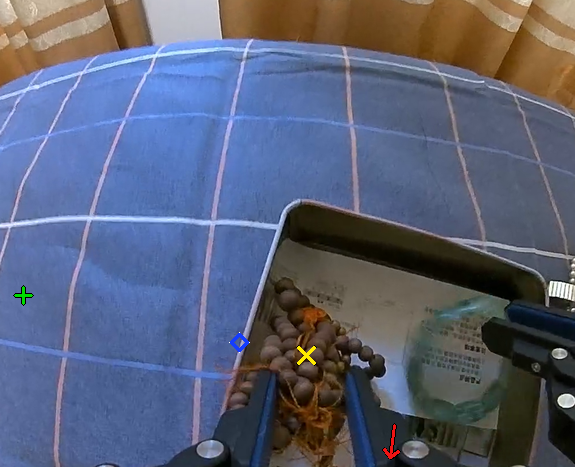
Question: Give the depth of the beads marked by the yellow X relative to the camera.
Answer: 132 mm.

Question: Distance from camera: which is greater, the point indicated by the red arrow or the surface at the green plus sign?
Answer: The surface at the green plus sign.

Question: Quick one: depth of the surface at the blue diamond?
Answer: 184 mm.

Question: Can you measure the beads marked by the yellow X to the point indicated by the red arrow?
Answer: 67 mm.

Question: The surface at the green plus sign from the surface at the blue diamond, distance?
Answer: 161 mm.

